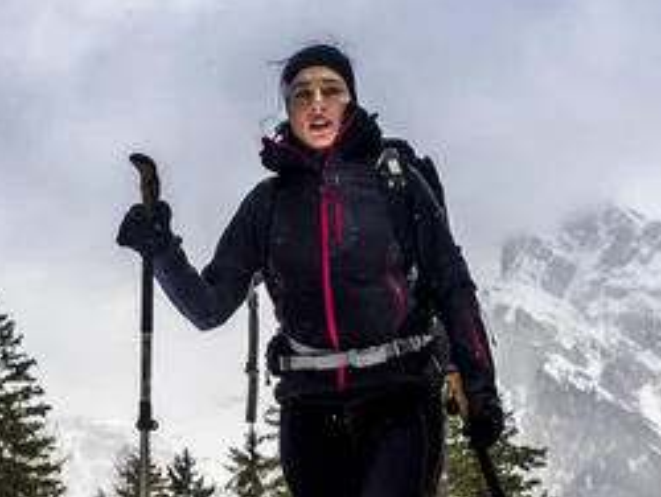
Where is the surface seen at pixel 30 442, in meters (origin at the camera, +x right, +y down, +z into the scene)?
(-8.83, 5.84, 32.26)

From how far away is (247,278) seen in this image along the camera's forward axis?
5.20m

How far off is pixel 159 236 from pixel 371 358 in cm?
117

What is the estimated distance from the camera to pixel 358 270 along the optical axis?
15.6ft

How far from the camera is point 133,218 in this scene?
5080 mm

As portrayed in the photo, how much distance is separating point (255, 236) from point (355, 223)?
23.9 inches

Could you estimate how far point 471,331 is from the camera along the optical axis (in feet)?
16.1

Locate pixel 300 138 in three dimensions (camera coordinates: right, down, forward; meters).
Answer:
(-0.13, -0.52, 5.19)

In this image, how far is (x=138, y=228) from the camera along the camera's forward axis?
505 cm

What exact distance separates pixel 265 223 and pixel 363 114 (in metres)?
0.70

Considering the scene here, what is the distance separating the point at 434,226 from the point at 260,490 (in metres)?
29.4

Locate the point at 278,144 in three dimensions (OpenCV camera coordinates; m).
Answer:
(-0.23, -0.48, 5.11)

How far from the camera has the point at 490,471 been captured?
5029mm

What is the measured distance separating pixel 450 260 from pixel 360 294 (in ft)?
1.87

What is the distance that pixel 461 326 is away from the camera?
4.92 meters

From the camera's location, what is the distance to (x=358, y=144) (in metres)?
5.12

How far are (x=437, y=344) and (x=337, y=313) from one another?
0.49 metres

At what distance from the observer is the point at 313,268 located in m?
4.82
